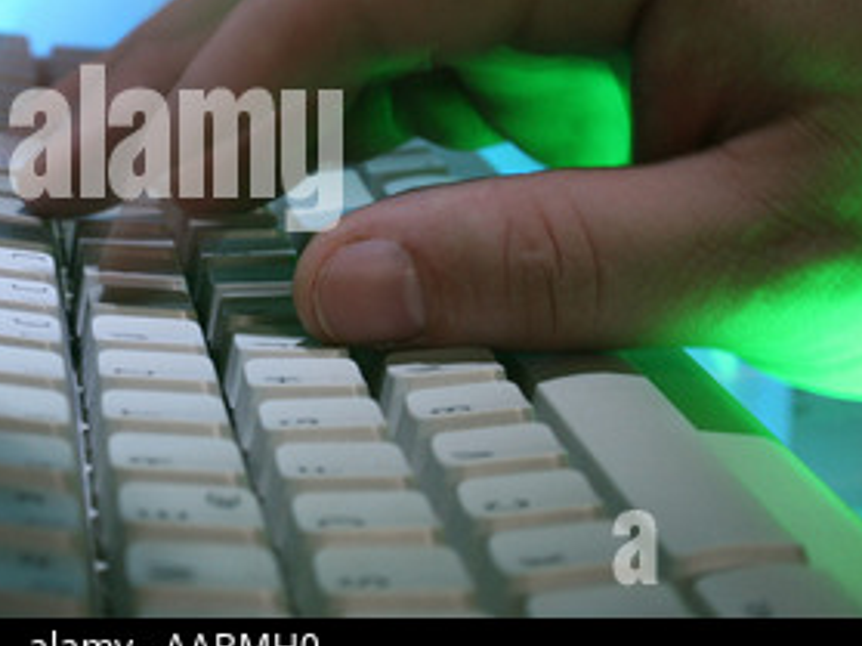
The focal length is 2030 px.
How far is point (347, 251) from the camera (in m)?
0.276
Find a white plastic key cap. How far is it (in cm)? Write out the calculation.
Pixel: (662, 474)
Edges: (545, 381), (798, 561)
Size in pixels = sqrt((798 - 545)^2 + (561 - 381)^2) = 310 px
Real size ≈ 3.8 cm
Distance = focal length * real size / size in pixels = 2030 * 3.8 / 310 = 24.9 cm
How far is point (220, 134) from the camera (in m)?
0.325
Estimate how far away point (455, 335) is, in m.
0.277
